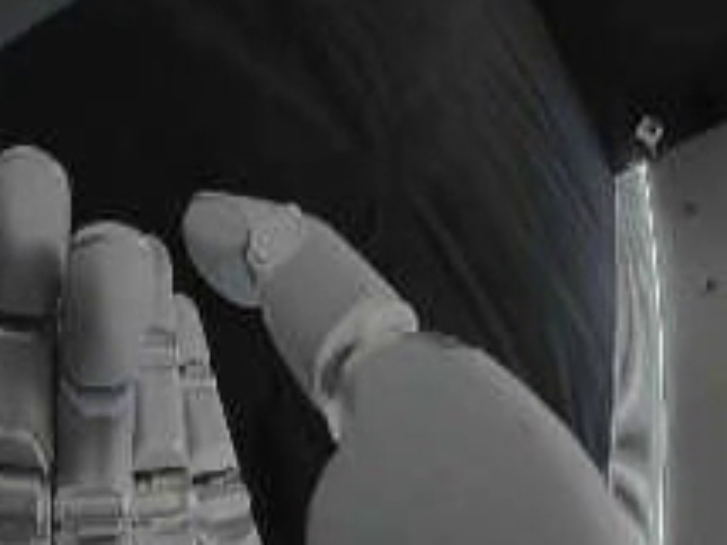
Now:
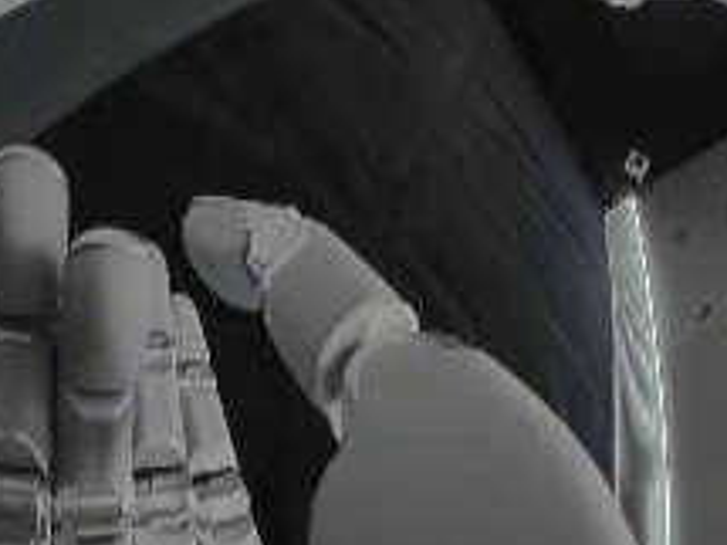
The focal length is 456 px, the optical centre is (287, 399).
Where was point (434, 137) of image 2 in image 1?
[446, 80]
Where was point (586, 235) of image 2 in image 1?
[595, 197]
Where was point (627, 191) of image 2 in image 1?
[638, 157]
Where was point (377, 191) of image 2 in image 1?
[386, 129]
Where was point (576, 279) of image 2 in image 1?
[582, 239]
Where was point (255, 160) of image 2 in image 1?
[262, 88]
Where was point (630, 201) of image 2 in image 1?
[641, 168]
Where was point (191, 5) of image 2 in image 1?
out of view
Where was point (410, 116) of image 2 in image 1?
[423, 57]
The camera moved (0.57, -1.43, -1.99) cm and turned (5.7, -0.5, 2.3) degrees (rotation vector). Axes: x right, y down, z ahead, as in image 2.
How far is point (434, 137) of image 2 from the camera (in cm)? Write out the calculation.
Same point in image 1: (446, 80)
Lens distortion: too large to triangulate
Estimated depth ~ 134.1 cm
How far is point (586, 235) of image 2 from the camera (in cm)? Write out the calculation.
Same point in image 1: (595, 197)
Lens distortion: too large to triangulate
Estimated depth ~ 221.5 cm
